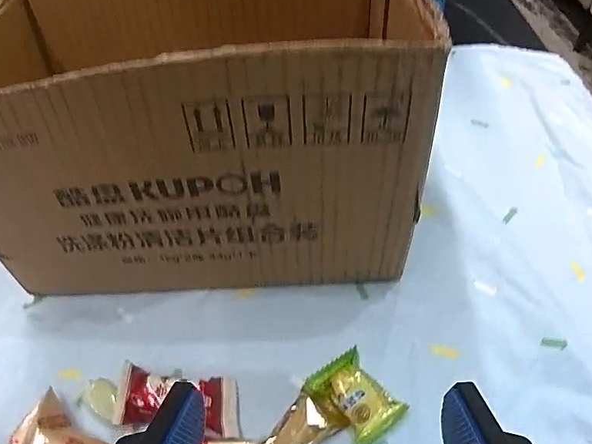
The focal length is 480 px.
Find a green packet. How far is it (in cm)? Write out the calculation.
Position in the image: (339, 384)
Endpoints: (326, 365), (388, 429)
Span in pixels = √((388 − 326)² + (429 − 365)²) = 89 px
True span ≈ 4.4 cm
Distance = focal length × true span / span in pixels = 480 × 4.4 / 89 = 23.7 cm
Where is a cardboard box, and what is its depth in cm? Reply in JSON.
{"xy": [224, 112], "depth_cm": 16.1}
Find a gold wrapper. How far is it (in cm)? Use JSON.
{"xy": [309, 422], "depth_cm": 21.5}
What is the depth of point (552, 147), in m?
0.33
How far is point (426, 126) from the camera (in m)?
0.17
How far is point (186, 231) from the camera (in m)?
0.22
